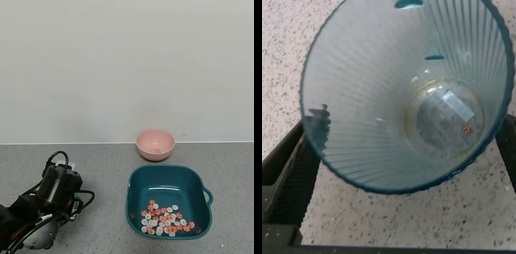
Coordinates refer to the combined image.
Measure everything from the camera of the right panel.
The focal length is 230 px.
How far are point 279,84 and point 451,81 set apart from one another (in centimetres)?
20.1

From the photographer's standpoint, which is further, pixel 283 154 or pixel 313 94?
pixel 313 94

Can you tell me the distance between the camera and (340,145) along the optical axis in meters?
0.11

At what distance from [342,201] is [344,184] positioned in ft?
0.05

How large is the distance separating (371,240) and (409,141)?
9.4cm

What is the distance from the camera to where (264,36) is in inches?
11.36

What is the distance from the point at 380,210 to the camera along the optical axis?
196 mm

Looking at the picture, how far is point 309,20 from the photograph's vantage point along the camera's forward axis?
0.845 feet

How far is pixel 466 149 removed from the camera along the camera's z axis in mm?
162

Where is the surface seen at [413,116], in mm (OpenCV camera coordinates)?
(19, -9, 179)

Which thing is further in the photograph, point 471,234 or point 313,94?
point 471,234

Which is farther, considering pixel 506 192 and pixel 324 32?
pixel 506 192

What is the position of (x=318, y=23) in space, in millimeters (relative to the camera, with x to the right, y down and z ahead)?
(-79, -115, 252)

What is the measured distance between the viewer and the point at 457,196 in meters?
0.17

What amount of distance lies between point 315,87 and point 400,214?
12.8 cm

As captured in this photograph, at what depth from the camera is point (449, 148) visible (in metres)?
0.17

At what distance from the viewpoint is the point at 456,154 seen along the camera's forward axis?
0.16 m
